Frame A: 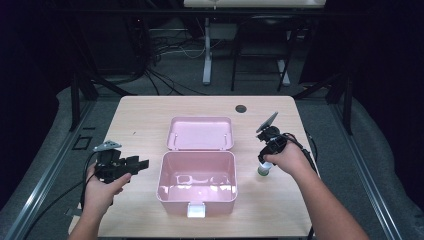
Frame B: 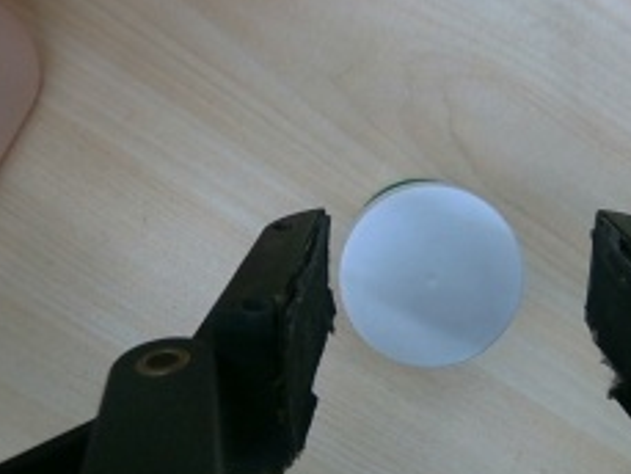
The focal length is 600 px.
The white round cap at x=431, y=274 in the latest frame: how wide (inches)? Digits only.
1.5

